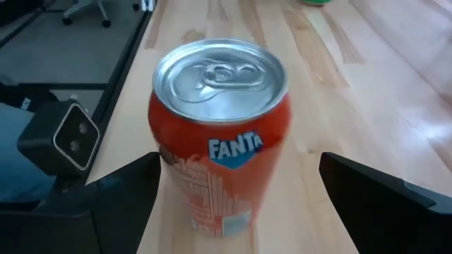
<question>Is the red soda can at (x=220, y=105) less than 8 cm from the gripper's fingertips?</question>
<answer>Yep</answer>
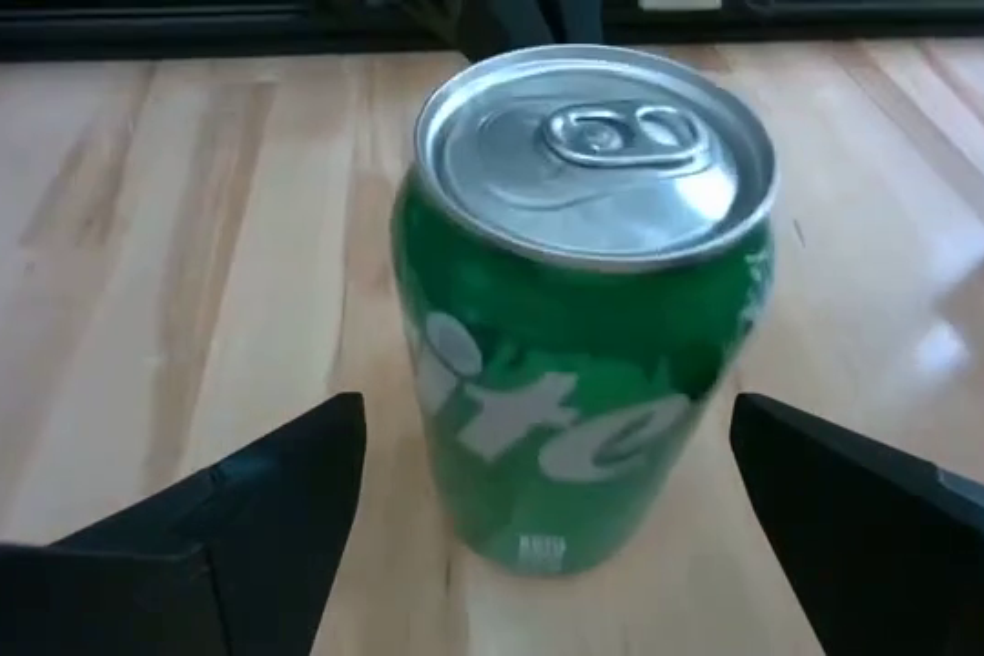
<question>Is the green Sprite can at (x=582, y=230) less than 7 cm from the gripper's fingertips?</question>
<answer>Yep</answer>
